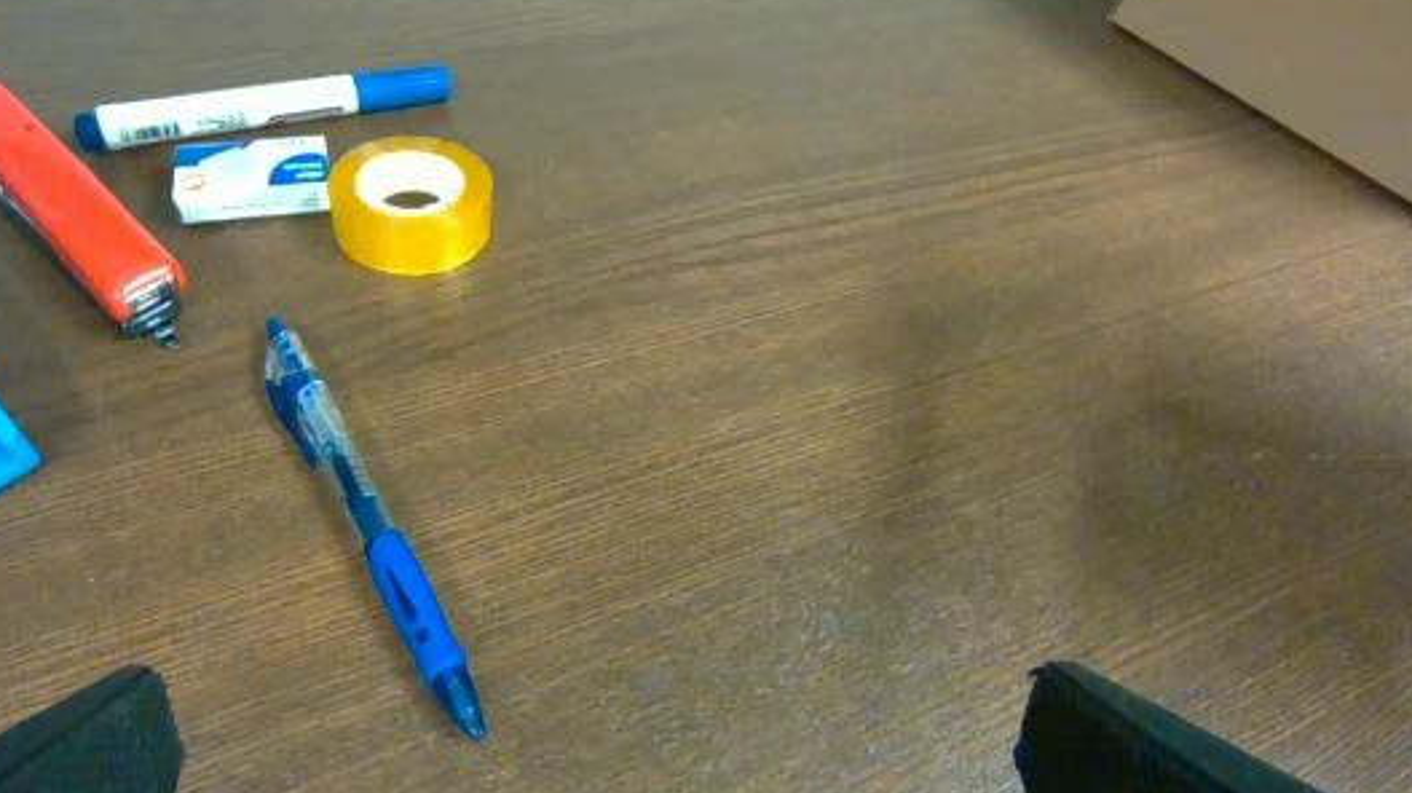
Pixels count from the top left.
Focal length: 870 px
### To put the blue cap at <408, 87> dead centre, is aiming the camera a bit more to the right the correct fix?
no

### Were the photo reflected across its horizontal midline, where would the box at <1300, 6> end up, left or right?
right

